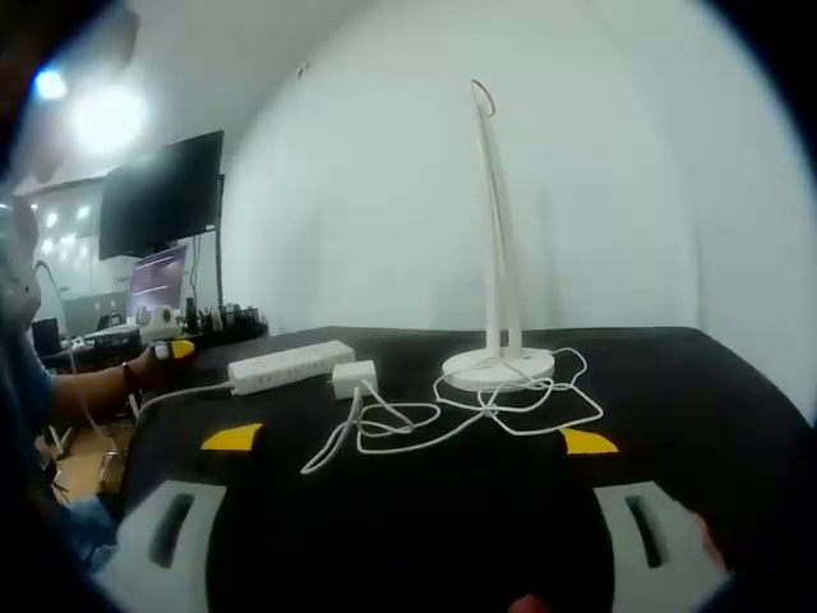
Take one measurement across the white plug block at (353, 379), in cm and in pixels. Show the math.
Actual span ≈ 5.1 cm
Opposite edges: (332, 383), (376, 375)
Span in the image = √((376 - 332)² + (383 - 375)²) = 45 px
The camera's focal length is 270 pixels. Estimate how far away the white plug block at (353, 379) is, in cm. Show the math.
Distance = focal length × actual span / span in the image = 270 × 5.1 / 45 = 30.6 cm
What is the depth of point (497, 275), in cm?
32.7
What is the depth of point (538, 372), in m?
0.271
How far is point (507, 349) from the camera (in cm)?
33.8
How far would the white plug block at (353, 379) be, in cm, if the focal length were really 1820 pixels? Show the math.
Distance = focal length × actual span / span in the image = 1820 × 5.1 / 45 = 206.3 cm
